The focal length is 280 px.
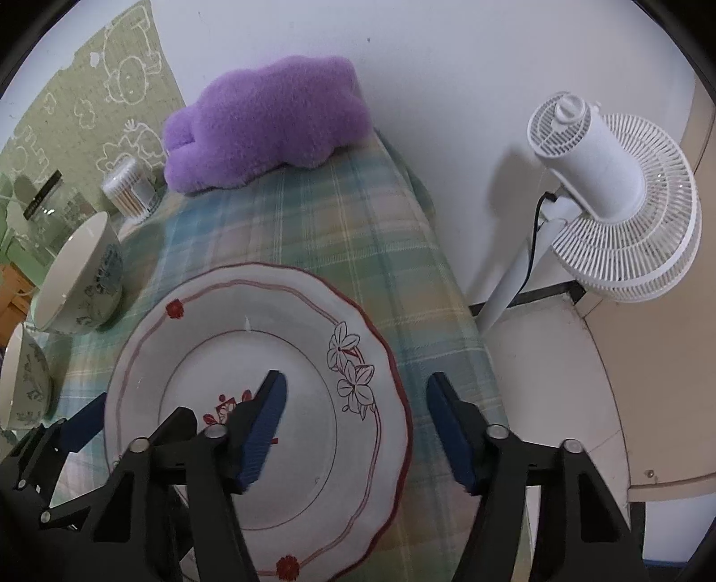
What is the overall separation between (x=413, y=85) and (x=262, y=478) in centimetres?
40.5

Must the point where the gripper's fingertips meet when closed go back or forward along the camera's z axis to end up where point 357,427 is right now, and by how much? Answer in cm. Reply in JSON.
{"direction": "back", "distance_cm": 2.1}

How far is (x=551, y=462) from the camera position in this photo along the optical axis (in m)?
0.061

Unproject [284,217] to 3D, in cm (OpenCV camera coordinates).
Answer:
(-5.6, -7.1, 20.7)

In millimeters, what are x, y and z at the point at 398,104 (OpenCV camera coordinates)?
(54, -255, 278)

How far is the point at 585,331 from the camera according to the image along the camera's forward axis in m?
0.808

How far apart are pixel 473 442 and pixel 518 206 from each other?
1.760ft

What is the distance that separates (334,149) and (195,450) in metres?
0.280

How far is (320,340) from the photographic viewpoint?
0.428 ft

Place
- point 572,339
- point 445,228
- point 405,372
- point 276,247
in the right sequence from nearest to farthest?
1. point 405,372
2. point 276,247
3. point 445,228
4. point 572,339

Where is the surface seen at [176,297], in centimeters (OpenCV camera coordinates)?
(-10.9, -0.6, 14.2)

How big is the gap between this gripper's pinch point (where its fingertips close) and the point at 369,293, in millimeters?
56

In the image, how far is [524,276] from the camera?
14.62 inches

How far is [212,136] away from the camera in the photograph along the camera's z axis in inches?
7.82

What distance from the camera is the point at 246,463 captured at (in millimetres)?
69

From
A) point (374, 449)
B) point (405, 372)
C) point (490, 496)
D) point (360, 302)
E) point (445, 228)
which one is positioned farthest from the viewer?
point (445, 228)

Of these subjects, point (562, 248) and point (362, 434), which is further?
point (562, 248)

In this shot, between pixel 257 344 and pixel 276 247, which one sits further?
pixel 276 247

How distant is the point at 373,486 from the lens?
3.49 inches

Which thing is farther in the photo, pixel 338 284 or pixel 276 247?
pixel 276 247

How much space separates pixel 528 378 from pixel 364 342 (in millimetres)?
909

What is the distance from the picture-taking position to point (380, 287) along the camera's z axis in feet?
0.539

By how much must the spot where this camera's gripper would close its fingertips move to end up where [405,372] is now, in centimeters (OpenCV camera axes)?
(2.5, -0.3, 0.8)

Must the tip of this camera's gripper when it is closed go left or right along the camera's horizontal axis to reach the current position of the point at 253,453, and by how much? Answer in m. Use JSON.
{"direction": "left", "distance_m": 0.034}

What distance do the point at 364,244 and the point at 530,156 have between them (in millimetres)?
408

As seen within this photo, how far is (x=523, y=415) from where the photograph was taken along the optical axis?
0.725 meters

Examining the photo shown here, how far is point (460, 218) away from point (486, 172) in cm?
11.0
